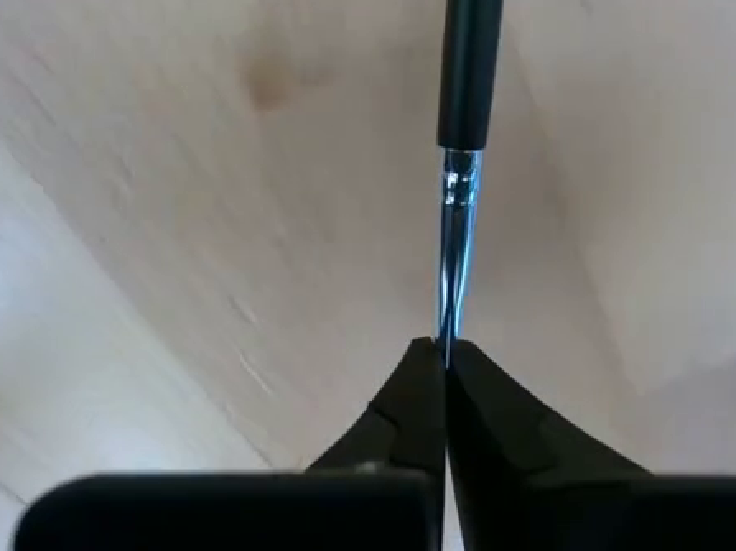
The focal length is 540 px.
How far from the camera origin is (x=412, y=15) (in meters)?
0.09

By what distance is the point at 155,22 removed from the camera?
3.66 inches

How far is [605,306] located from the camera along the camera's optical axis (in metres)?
0.12

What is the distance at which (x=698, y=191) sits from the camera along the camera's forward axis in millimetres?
105

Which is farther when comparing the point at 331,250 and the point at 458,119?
the point at 331,250

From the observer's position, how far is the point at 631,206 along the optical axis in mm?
107

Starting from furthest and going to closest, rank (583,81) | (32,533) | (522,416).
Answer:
(583,81) → (522,416) → (32,533)

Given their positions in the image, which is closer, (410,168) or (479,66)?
(479,66)

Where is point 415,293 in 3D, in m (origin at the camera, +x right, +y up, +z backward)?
(0.011, -0.004, -0.118)

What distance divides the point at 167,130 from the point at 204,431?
0.251ft

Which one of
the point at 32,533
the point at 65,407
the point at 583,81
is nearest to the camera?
the point at 32,533

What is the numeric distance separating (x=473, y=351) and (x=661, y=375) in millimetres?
62

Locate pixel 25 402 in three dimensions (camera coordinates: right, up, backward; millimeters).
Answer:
(-84, -31, -135)

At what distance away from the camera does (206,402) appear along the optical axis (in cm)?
13.4

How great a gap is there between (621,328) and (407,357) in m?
0.06

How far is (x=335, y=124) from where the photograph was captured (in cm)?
10.1

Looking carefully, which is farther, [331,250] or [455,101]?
[331,250]

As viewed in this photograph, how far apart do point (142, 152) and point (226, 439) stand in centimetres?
7.6

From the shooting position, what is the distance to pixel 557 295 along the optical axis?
0.386 ft

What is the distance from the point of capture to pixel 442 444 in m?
0.07

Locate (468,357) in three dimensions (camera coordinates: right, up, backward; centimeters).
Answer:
(1.8, -1.4, -9.4)

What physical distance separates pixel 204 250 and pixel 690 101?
0.10 metres

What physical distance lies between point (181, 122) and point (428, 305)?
0.205 feet
